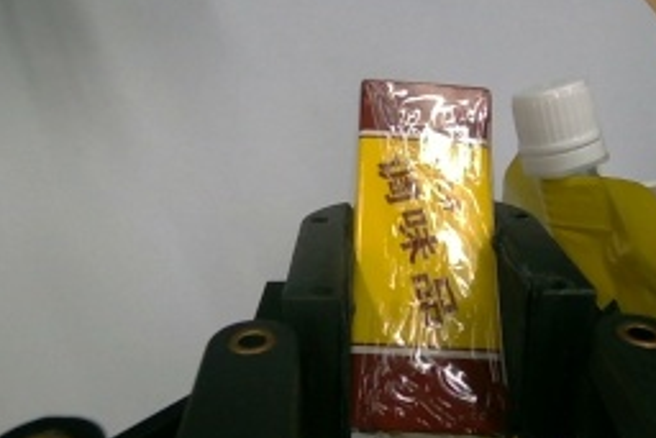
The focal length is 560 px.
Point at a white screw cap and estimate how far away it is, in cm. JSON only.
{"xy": [559, 137], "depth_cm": 13.6}
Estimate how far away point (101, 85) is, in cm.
34.2
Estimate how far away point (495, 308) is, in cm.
9.3
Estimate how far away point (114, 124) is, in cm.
33.4
